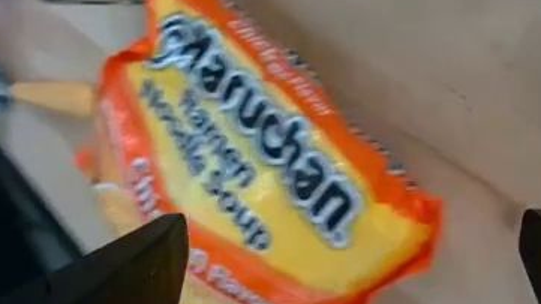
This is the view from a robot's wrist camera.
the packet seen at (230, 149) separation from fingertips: 5 cm
